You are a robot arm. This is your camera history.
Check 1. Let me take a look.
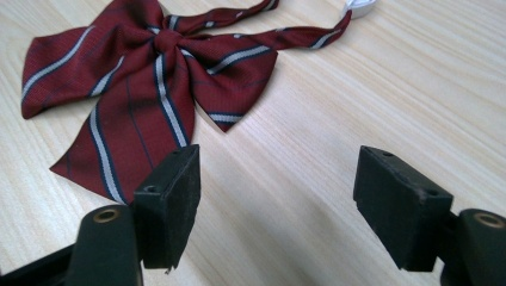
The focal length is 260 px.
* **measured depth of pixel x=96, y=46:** 156 millimeters
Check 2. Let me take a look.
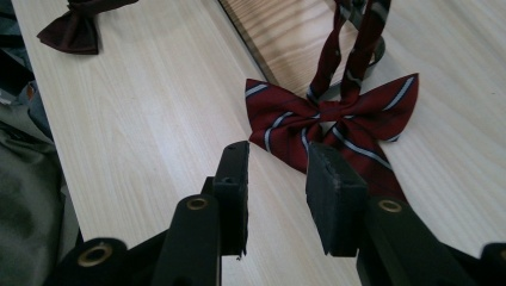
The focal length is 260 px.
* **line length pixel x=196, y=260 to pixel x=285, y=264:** 189 millimeters
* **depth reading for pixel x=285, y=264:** 219 millimeters
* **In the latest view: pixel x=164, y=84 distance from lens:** 272 millimeters
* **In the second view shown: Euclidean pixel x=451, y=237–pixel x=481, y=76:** 139 millimeters
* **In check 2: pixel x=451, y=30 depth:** 233 millimeters
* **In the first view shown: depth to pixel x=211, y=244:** 121 millimeters
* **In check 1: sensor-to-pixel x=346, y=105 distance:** 151 millimeters
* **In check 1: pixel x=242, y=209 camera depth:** 127 millimeters
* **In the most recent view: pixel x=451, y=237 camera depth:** 203 millimeters
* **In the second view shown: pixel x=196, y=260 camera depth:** 52 millimeters
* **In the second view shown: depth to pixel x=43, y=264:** 314 millimeters
